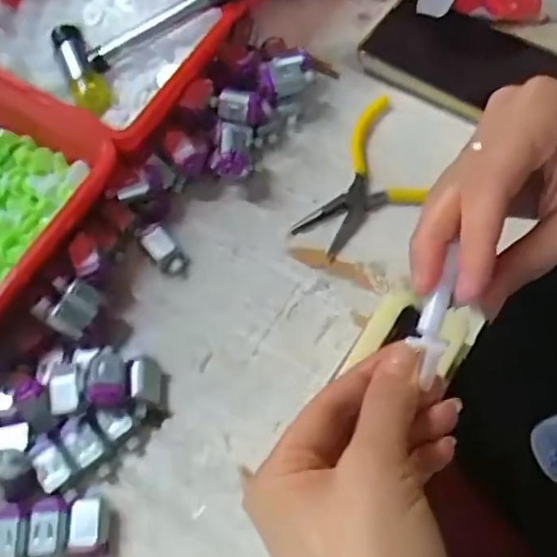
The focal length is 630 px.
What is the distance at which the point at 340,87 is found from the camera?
1.490 ft

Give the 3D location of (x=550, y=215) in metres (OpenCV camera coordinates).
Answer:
(0.111, -0.025, 0.258)

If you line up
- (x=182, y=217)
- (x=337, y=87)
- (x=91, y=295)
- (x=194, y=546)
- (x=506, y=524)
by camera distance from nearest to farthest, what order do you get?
1. (x=194, y=546)
2. (x=91, y=295)
3. (x=182, y=217)
4. (x=337, y=87)
5. (x=506, y=524)

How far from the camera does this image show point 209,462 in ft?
1.073

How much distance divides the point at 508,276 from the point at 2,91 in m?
0.308

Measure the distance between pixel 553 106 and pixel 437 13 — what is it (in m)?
0.215

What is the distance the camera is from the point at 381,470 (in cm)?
20.2

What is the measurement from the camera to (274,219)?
401 mm

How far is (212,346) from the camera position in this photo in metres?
0.359

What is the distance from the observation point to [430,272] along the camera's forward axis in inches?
9.86

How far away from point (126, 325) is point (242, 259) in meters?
0.081

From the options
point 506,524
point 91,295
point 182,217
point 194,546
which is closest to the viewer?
point 194,546

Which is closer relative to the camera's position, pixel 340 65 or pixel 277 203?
pixel 277 203

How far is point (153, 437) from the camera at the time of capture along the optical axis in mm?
334

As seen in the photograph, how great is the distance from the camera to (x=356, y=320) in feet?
1.181

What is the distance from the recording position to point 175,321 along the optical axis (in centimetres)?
36.9

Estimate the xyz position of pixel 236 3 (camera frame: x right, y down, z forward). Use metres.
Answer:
(-0.027, -0.178, 0.423)

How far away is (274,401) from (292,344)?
0.036 metres

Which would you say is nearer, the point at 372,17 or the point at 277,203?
the point at 277,203

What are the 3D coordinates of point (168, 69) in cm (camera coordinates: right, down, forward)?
(-7.1, -13.4, 41.9)

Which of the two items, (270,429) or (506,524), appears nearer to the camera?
(270,429)

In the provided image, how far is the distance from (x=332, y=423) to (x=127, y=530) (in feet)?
0.456

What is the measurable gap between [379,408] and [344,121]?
0.874 feet
